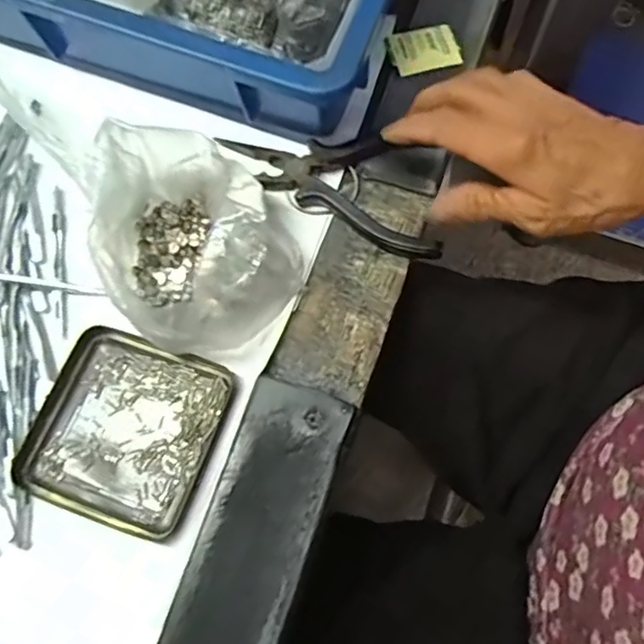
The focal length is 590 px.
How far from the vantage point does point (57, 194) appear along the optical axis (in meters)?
0.379

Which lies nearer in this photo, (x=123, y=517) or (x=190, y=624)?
(x=190, y=624)

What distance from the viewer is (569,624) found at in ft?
0.989

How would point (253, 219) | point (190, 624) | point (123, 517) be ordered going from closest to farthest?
point (190, 624), point (123, 517), point (253, 219)

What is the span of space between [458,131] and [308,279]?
0.118 metres

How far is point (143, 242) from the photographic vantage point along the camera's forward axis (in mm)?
362

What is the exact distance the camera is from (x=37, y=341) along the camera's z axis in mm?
347

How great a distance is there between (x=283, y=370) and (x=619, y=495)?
7.15 inches

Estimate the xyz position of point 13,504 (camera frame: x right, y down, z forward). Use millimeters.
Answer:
(-166, 98, 316)

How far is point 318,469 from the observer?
11.97 inches

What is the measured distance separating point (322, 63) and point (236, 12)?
0.329 feet

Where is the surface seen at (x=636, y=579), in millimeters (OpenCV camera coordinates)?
(139, 113, 258)

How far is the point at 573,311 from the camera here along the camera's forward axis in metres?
0.406

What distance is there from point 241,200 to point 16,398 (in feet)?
0.559

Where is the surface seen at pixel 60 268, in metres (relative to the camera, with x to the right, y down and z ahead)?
(-0.160, -0.033, 0.360)

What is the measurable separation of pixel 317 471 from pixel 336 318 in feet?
0.295

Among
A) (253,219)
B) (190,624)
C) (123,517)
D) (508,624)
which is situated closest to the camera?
(190,624)

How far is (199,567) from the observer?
0.289 m

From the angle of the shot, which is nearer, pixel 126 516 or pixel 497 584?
pixel 126 516

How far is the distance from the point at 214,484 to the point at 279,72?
0.223m

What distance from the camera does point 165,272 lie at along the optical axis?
1.177ft

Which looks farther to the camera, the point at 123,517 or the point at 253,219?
the point at 253,219

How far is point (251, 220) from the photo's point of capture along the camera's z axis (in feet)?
1.115
